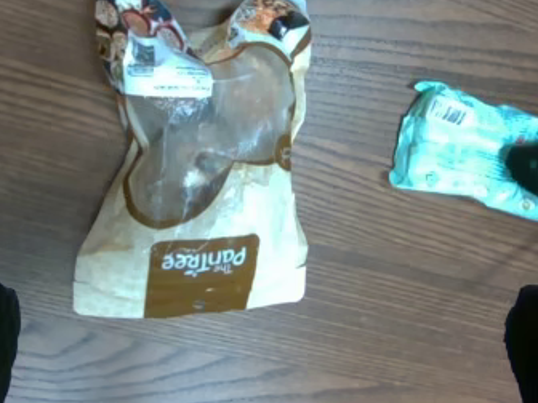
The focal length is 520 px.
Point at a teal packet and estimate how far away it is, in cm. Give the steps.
Pixel: (460, 131)
Edges: (469, 195), (494, 106)
Size in pixels = √((494 − 469)² + (195 − 106)²) = 92 px
Physical size ≈ 6.5 cm
Depth = focal length × physical size / size in pixels = 520 × 6.5 / 92 = 36.7 cm
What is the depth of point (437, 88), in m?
0.36
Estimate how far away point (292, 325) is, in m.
0.37
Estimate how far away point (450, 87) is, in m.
0.38
